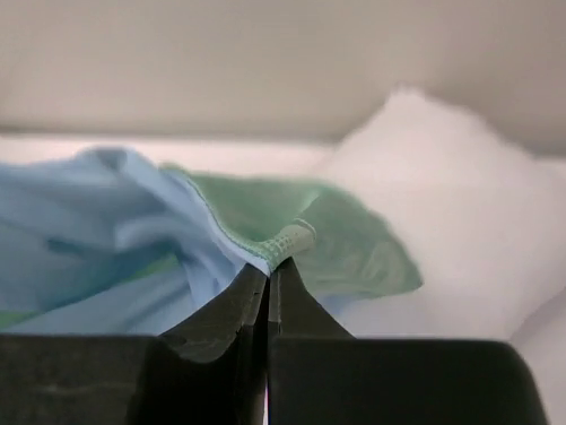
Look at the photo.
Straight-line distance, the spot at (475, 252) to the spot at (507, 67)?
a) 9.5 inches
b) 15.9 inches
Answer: a)
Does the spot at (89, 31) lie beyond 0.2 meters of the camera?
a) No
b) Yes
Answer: b)
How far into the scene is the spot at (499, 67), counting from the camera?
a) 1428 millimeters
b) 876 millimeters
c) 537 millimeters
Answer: c)
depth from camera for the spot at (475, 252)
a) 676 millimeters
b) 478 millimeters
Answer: b)
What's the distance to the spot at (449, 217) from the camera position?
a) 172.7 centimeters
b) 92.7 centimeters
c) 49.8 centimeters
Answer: c)
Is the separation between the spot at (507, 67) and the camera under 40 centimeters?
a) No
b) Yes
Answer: a)
